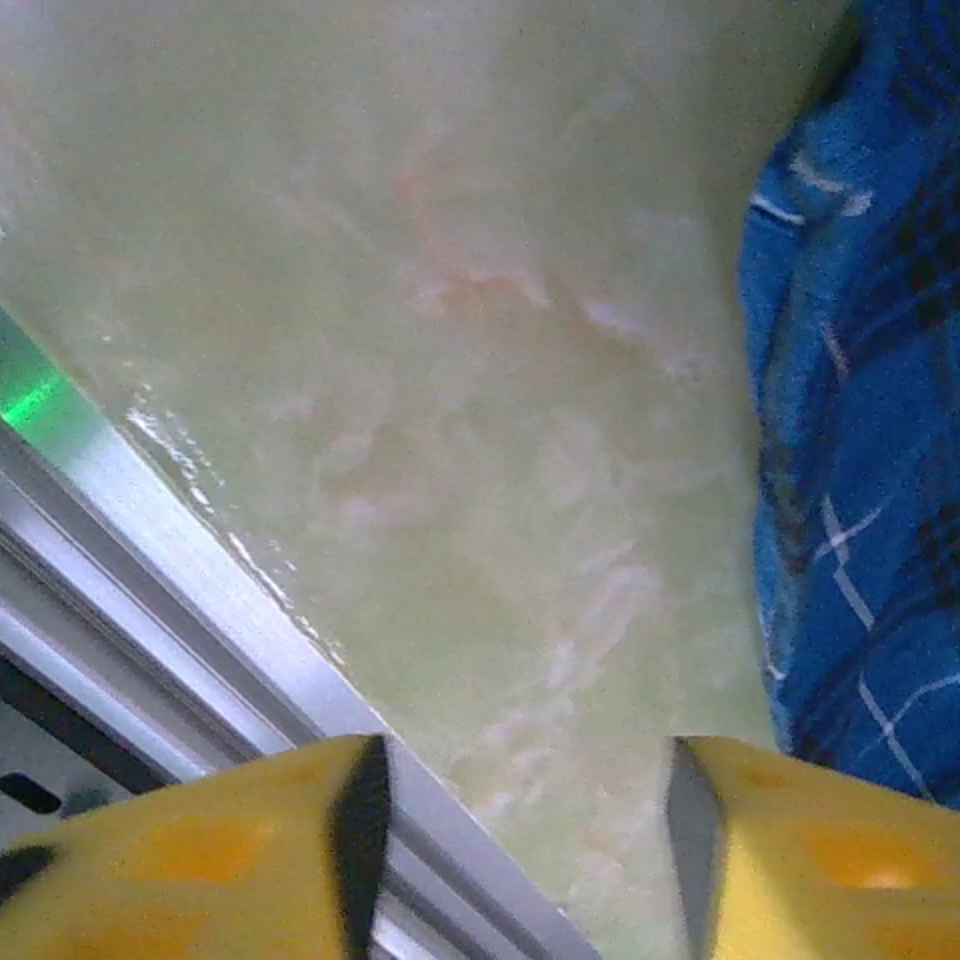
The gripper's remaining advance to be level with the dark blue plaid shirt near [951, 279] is 0.125 meters.
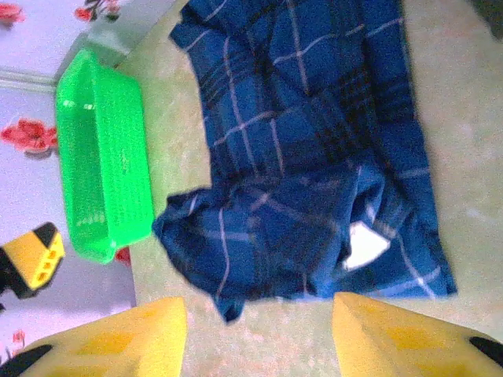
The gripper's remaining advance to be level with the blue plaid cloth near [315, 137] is 0.187 meters.
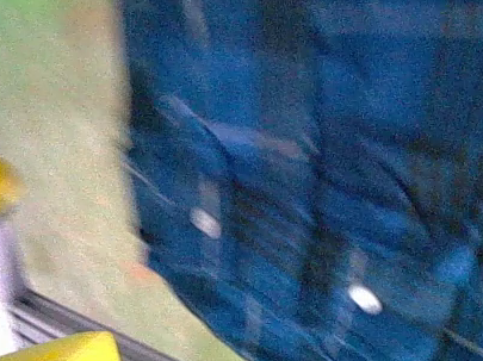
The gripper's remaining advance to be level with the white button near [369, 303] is 0.105 meters.
